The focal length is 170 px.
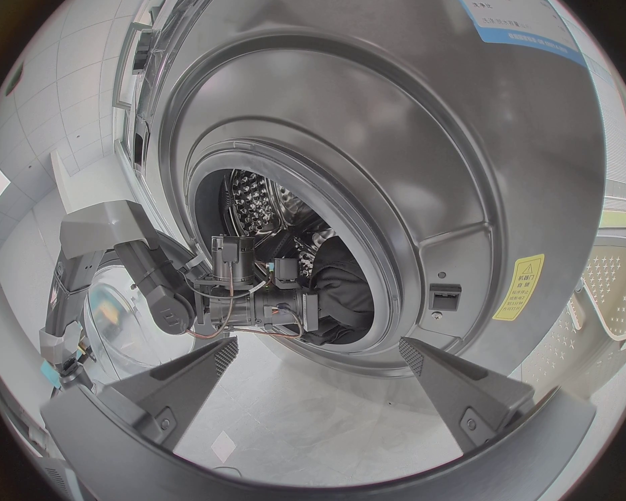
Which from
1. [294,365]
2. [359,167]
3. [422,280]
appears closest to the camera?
[359,167]

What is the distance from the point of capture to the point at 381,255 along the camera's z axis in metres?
0.11

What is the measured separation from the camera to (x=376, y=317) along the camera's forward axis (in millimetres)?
152

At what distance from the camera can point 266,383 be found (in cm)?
54.6

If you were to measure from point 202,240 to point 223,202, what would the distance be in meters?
0.08

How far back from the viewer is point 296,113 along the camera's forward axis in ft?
0.27

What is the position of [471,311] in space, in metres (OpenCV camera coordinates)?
(0.112, 0.044, 0.093)

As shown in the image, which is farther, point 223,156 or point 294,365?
point 294,365

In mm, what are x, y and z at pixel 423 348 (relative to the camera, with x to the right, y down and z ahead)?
(55, 49, 71)

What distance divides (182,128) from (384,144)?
19.9cm

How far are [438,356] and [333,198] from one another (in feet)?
0.33

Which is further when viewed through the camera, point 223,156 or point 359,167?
point 223,156

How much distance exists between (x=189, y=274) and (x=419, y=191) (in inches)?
15.01

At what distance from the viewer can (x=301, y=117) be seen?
0.08 metres

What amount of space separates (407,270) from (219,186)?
0.830ft

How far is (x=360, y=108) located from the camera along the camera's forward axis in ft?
0.21

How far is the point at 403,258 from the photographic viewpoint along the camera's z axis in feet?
0.35

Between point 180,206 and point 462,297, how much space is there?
38.4 centimetres

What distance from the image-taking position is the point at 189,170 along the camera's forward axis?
166 mm

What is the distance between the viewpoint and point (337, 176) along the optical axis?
9.7cm

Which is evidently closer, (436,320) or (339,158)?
(339,158)

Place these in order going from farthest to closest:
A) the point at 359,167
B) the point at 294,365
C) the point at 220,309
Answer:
the point at 294,365 > the point at 220,309 > the point at 359,167

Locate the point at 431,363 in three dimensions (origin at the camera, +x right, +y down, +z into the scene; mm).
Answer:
(53, 51, 60)
